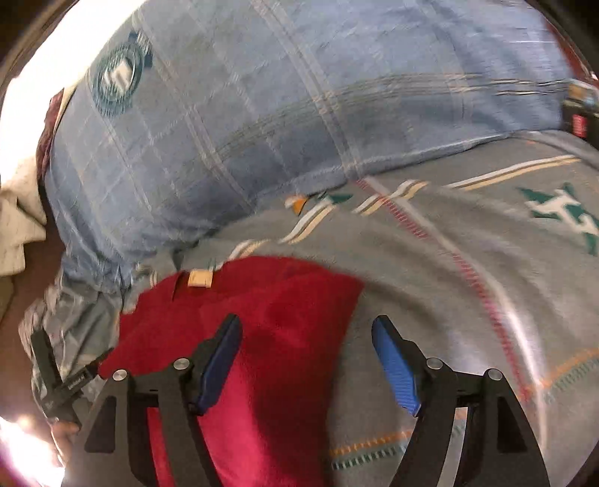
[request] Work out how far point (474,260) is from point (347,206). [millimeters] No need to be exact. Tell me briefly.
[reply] Looks like 116 mm.
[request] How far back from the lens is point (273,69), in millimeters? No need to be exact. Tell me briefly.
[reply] It's 192 mm away.
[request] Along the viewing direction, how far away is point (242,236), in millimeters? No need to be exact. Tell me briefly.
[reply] About 248 mm from the camera.
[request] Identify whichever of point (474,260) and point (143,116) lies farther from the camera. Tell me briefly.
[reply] Point (143,116) is the more distant one.
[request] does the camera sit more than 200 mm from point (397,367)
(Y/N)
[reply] N
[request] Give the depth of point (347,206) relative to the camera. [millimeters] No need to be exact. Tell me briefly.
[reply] About 197 mm from the camera.
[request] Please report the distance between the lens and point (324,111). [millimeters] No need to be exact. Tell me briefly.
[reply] The camera is 216 mm from point (324,111).
